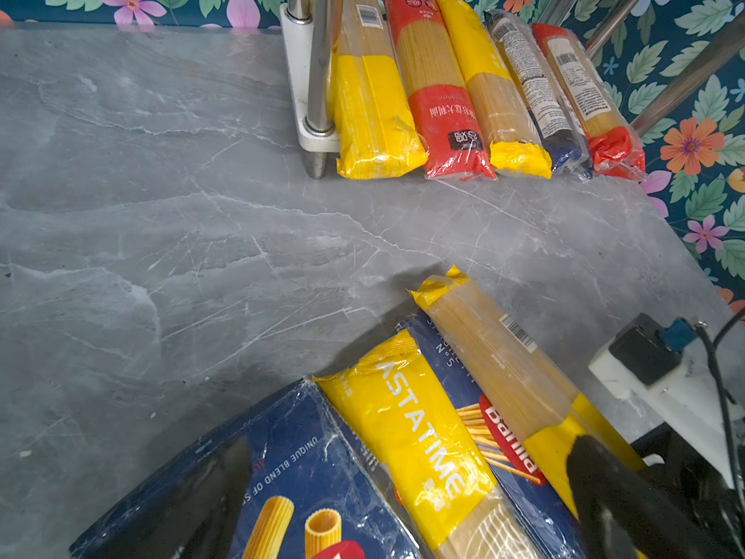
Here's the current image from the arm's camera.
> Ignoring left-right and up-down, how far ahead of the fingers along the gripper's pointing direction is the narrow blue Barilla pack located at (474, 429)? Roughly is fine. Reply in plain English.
13 centimeters along the approach axis.
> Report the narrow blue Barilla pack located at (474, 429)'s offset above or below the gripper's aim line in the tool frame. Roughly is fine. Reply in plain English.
It's 16 centimeters down.
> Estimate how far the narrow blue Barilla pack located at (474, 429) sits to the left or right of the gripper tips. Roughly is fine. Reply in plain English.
Probably 5 centimeters to the right.
